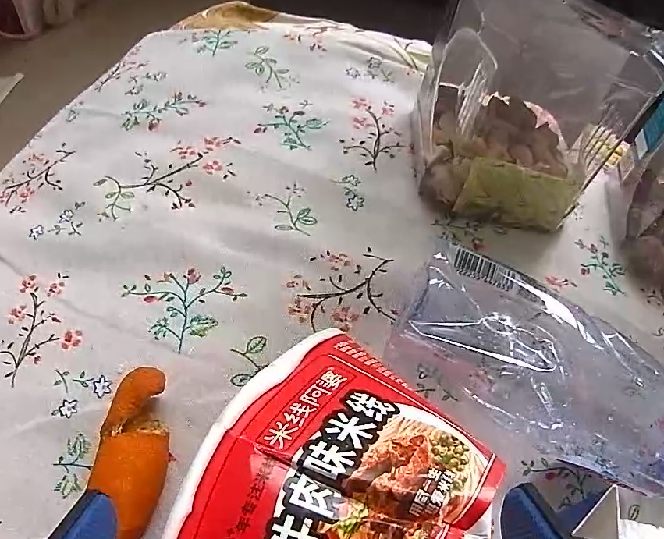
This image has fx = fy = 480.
**Report the depth value at the point at [42, 350].**
18.9 centimeters

**Camera-to-point at [229, 317] range?**
20.8 centimeters

**Give the depth of the point at [20, 5] relative to the camera.**
73.4 centimeters

